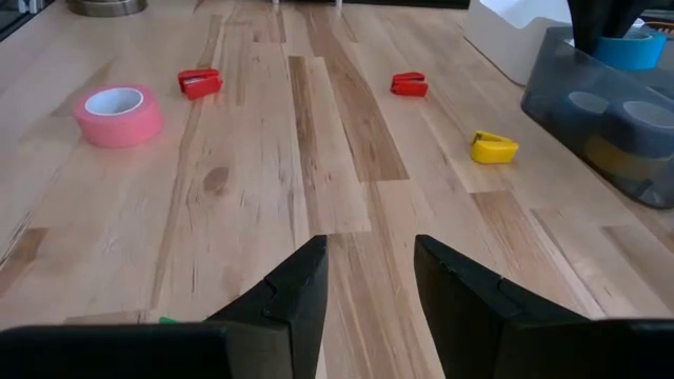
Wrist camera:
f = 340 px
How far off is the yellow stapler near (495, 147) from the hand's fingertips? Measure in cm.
About 23.3cm

